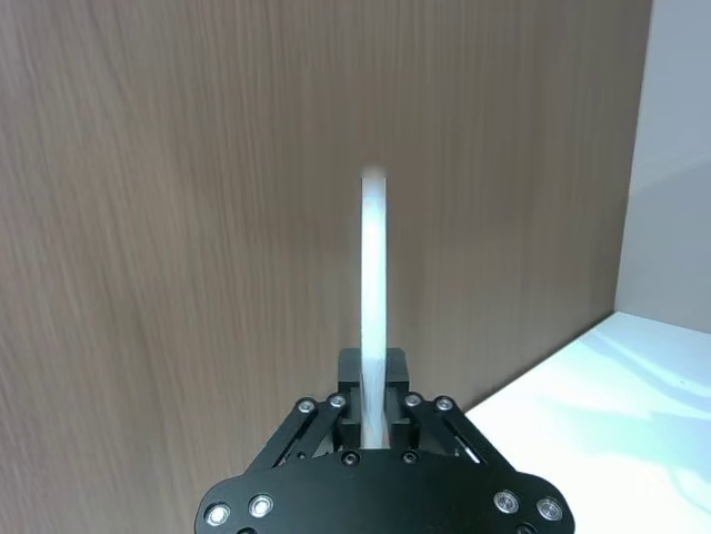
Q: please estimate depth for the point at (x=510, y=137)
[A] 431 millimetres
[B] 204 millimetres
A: A
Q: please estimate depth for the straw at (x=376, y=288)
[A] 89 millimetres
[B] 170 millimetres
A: B
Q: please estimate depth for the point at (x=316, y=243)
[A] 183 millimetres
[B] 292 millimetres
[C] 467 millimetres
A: B
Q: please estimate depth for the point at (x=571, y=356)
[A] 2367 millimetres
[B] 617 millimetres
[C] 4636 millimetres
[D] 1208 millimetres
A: B
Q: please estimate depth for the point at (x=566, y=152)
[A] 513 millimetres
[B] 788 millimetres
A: A
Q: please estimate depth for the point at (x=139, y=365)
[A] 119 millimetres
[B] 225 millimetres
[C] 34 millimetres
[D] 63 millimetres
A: B
